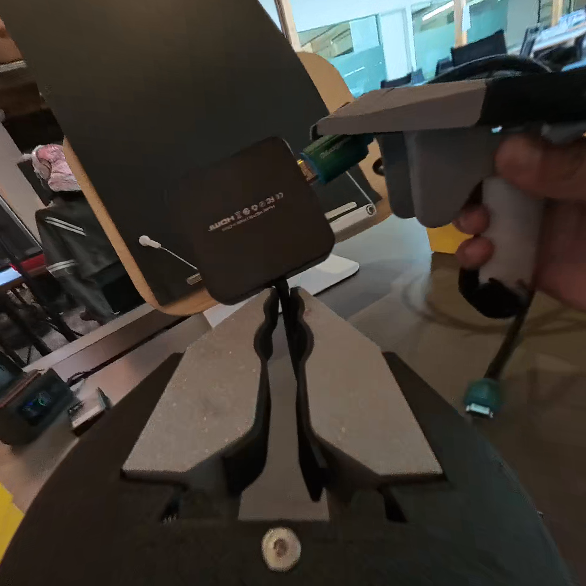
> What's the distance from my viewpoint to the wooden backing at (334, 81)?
17.4in
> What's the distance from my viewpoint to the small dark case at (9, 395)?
13.2in
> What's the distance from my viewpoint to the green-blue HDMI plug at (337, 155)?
6.2in
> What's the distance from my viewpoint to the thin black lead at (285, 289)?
5.3in
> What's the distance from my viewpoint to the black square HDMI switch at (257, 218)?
5.6in
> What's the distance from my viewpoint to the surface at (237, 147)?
15.0in
